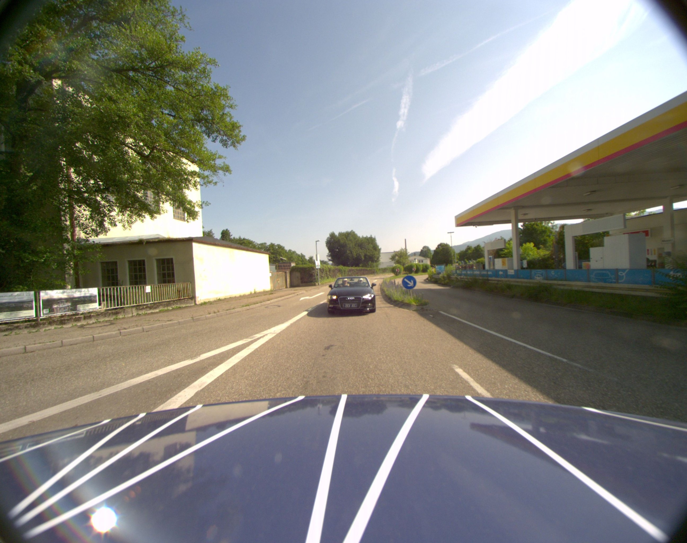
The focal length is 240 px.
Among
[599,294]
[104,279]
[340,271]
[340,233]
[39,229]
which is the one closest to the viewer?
[39,229]

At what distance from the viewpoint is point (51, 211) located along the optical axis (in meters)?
7.58

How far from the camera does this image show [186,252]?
12334mm

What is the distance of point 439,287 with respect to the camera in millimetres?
20233

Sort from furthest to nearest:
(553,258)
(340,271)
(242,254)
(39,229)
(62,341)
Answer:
(340,271), (553,258), (242,254), (39,229), (62,341)

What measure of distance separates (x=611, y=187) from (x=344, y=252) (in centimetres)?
5706

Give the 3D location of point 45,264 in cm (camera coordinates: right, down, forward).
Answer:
(-923, -29, 743)

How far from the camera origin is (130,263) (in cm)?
1288

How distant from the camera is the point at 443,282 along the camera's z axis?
2225 centimetres

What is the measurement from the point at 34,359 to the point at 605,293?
50.0 ft

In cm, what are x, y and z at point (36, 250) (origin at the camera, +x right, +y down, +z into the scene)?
(-997, -77, 780)

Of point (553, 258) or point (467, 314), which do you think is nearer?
point (467, 314)

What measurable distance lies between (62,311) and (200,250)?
627cm

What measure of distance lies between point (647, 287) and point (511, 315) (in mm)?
3918

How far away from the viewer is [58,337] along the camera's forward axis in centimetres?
655

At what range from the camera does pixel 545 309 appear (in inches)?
351

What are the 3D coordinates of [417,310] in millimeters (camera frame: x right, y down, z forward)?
(2773, 1358, 9153)

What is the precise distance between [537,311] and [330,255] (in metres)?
67.1

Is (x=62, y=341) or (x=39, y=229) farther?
(x=39, y=229)

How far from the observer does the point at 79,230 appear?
35.2ft

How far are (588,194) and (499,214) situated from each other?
4.28 m

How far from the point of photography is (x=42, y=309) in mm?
6707

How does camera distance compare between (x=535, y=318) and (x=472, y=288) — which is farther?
(x=472, y=288)
